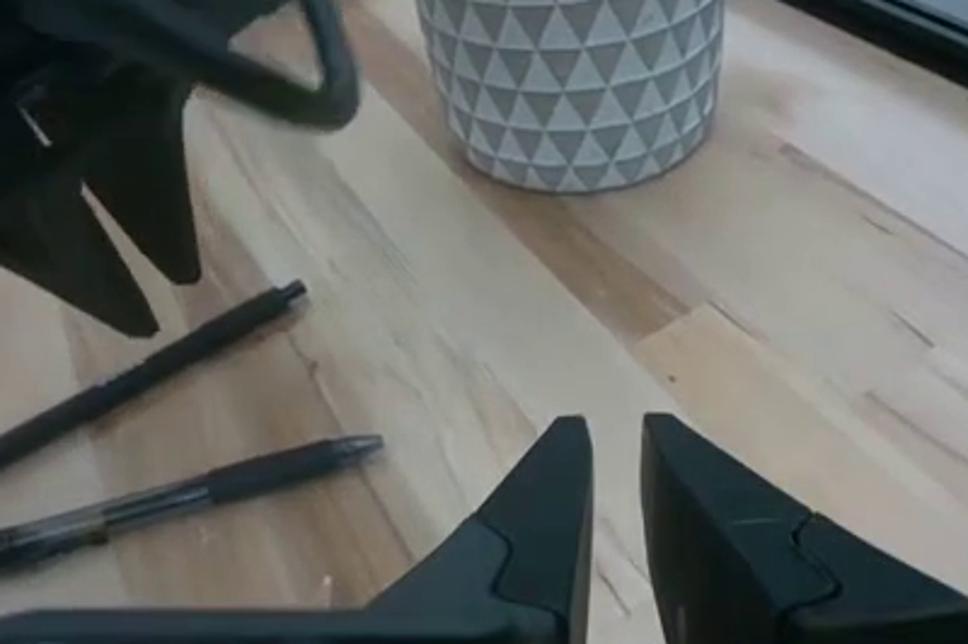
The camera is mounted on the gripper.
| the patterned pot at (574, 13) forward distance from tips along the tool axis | 8.1in |
